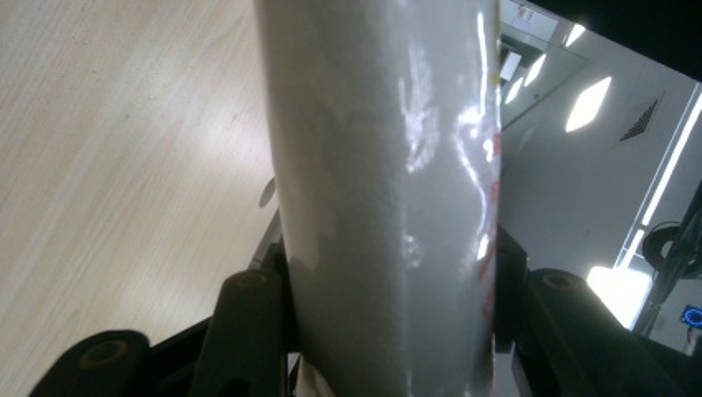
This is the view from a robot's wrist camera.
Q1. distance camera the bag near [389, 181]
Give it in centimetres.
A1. Roughly 5.8 cm from the viewpoint.

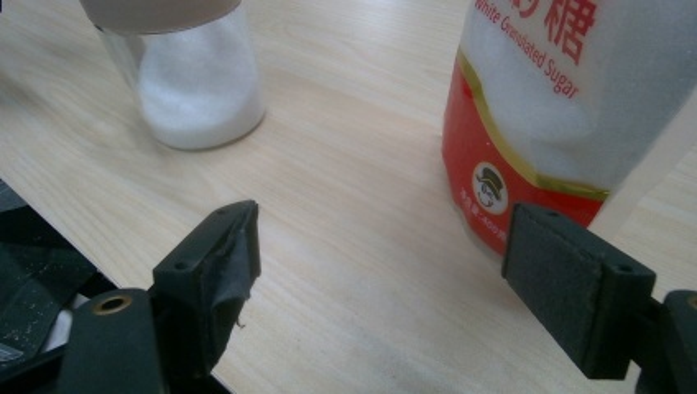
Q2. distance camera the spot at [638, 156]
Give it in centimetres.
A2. Roughly 10.1 cm from the viewpoint.

